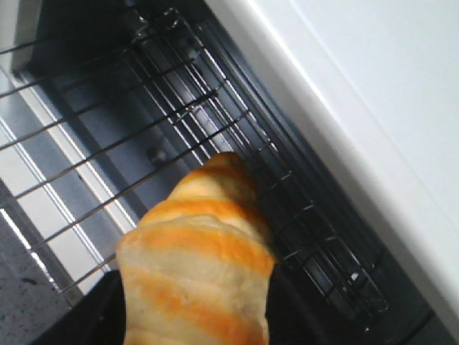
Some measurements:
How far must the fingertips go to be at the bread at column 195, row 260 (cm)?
4.6
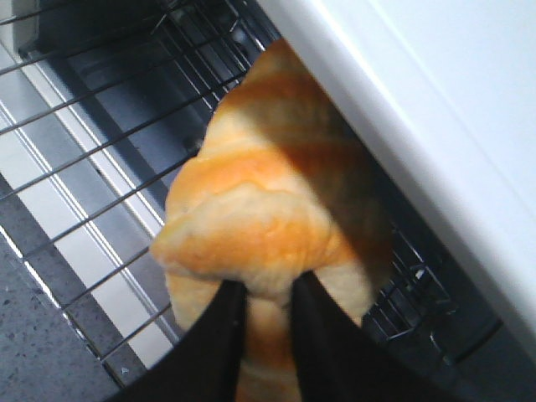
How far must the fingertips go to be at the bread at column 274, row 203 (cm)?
3.3
